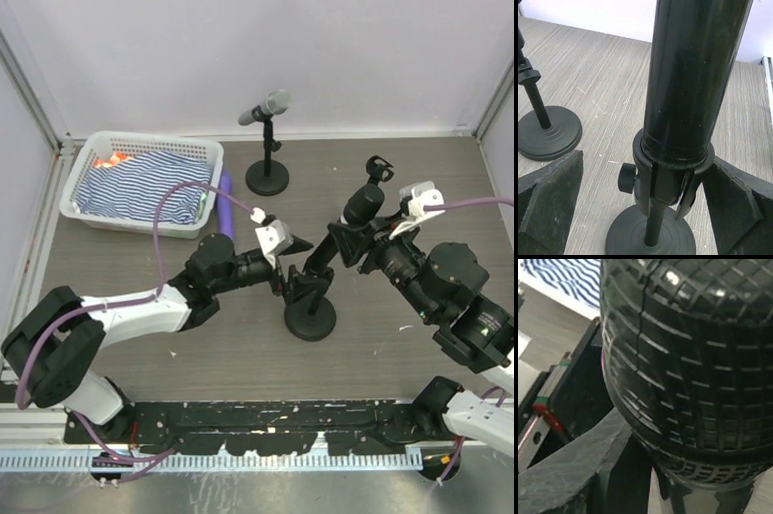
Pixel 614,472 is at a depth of 3.6 in.
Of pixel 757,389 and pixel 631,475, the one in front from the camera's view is pixel 757,389.
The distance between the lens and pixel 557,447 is 9.7 in.
